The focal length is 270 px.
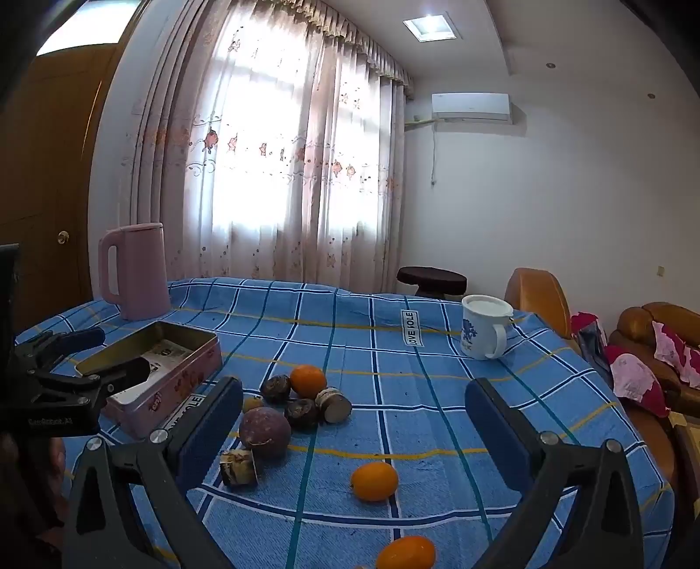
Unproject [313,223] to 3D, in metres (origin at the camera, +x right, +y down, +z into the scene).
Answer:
(-0.256, -0.509, 1.687)

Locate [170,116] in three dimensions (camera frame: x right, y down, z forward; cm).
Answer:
(-82.8, -83.8, 78.5)

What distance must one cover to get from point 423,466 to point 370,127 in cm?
238.9

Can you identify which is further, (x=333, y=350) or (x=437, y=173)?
(x=437, y=173)

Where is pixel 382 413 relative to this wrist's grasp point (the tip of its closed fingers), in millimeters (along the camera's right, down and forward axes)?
(34, 96, 168)

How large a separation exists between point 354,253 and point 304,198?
782 millimetres

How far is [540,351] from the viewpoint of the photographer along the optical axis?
379mm

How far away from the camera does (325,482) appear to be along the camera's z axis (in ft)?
0.642

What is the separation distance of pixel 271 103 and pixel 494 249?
2168mm

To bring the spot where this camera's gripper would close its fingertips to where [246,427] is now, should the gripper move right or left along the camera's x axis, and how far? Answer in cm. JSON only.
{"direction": "left", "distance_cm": 9.7}

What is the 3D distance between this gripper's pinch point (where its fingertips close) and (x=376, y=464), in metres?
0.119

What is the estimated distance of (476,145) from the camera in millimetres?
2070

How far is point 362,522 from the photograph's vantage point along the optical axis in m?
0.158

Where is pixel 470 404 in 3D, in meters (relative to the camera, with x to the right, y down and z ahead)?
(0.050, 0.044, 0.100)

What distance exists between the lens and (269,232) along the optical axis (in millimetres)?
1472

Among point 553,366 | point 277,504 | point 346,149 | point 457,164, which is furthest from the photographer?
point 457,164

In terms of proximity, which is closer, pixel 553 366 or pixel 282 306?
pixel 553 366

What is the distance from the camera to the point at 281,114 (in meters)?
1.249

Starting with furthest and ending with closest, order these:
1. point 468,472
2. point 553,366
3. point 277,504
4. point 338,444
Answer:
1. point 553,366
2. point 338,444
3. point 468,472
4. point 277,504

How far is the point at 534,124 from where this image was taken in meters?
1.669

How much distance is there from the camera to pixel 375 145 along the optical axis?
79.89 inches

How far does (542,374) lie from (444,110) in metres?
2.667

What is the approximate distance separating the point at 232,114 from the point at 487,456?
157.5 cm

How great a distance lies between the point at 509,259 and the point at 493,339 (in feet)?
7.087

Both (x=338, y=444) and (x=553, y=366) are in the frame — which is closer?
(x=338, y=444)

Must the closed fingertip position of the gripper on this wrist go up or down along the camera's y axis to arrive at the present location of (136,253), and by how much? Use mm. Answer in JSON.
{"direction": "up", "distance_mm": 140}

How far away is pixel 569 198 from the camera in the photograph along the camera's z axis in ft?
5.505
